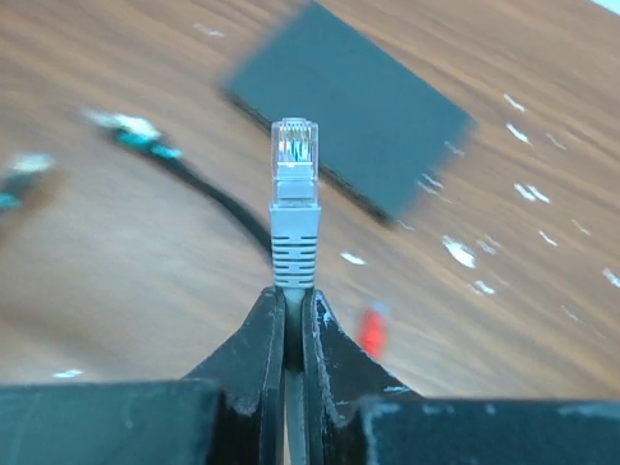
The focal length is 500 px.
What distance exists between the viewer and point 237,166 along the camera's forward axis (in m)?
0.367

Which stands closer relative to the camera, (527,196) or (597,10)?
(527,196)

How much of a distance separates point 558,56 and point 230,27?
0.269 metres

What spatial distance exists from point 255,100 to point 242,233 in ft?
0.310

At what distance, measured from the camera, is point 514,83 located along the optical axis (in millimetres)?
406

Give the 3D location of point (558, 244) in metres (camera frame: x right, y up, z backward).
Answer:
(0.182, -0.009, -0.371)

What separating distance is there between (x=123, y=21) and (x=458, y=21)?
0.892 feet

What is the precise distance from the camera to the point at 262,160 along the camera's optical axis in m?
0.370

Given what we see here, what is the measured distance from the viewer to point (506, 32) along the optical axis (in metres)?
0.419

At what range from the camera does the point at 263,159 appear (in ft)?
1.216

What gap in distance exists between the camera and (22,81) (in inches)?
14.65

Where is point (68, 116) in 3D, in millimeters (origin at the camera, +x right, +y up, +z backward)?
(-179, 86, -367)

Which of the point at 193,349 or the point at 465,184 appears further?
the point at 465,184

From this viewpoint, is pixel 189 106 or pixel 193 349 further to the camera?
pixel 189 106

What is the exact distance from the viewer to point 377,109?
36.1 centimetres

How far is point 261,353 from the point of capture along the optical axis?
9.5 cm

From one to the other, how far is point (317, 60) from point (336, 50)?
0.017m

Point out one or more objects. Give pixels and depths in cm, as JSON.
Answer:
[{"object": "plug", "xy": [294, 159], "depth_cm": 12.5}]
